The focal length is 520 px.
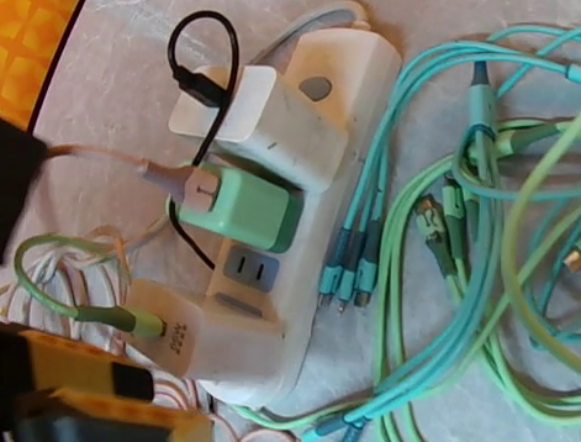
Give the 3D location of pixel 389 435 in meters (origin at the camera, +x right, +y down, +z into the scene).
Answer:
(0.039, 0.089, 0.202)

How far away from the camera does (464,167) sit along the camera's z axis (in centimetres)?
20.7

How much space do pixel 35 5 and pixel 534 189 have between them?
2.148ft

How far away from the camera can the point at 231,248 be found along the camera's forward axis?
256 millimetres

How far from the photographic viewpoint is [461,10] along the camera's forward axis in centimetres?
23.3

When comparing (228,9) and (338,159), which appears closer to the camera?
(338,159)

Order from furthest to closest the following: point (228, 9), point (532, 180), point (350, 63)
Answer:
point (228, 9) > point (350, 63) > point (532, 180)

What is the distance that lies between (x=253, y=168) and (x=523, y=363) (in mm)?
147

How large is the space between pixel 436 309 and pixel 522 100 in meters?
0.097

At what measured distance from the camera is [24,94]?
585mm

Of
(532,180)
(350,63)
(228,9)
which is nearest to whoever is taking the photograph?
(532,180)

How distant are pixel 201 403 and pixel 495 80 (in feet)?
0.714

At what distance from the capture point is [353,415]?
20.9cm

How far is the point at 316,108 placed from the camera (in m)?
0.232

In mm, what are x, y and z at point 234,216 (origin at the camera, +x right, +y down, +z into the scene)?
(-24, -2, 221)

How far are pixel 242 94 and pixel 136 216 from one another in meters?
0.153

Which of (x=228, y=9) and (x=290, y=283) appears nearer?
(x=290, y=283)

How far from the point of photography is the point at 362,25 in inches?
10.25

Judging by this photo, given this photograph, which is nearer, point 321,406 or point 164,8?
point 321,406

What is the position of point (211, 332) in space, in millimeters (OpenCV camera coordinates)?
(-34, 46, 213)

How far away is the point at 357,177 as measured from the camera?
0.244 m

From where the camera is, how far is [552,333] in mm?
172

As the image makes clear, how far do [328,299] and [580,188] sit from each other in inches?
4.78
